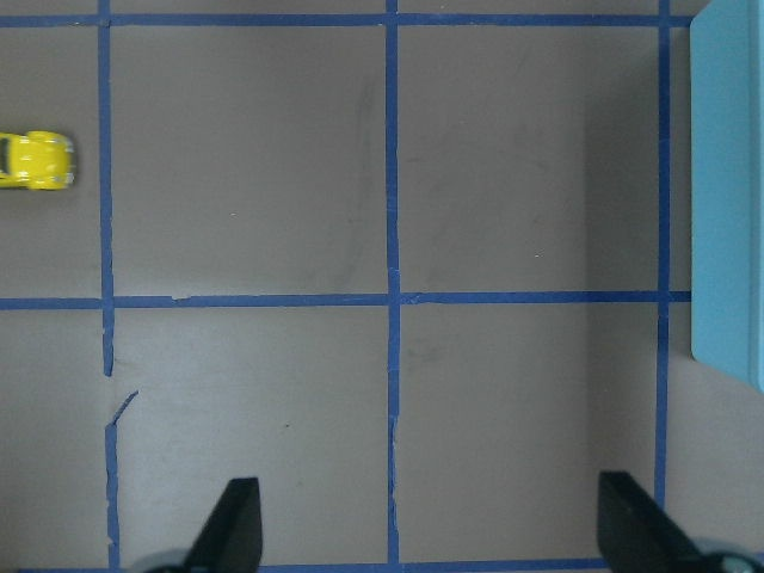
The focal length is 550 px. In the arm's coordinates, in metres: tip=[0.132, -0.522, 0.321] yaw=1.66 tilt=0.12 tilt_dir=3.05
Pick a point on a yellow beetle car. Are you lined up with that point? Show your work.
Yellow beetle car: pixel (36, 160)
Going straight down, the gripper lands at: (393, 360)
Gap right in the image ≈ -0.291 m
Gap up in the image ≈ 0.173 m
Image right, in the arm's axes = (cos(yaw), sin(yaw)) = (cos(1.66), sin(1.66)) = (-0.089, 0.996)
Image up, in the arm's axes = (-sin(yaw), cos(yaw)) = (-0.996, -0.089)
Move = gap right * image right + gap up * image up = -0.291 * (-0.089, 0.996) + 0.173 * (-0.996, -0.089) = (-0.146, -0.305) m
New position = tip + move = (0.132, -0.522) + (-0.146, -0.305) = (-0.014, -0.827) m
Length of the move = sqrt((-0.146)^2 + (-0.305)^2) = 0.338 m
Lined up (within 0.02 m)? 0.338 >= 0.02, so no
